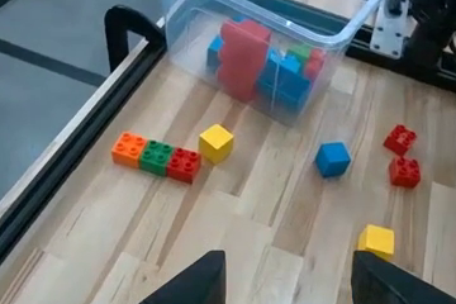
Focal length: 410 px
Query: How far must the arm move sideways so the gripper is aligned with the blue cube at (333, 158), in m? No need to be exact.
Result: 0.08 metres to the right.
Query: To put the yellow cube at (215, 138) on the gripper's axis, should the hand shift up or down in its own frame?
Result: Down.
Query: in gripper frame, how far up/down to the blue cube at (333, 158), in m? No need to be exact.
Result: 0.07 metres down.
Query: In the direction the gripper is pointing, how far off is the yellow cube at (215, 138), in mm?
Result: Roughly 383 millimetres.
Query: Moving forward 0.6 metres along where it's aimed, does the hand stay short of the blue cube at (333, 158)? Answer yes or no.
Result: No.
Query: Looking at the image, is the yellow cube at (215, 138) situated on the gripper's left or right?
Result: Left.
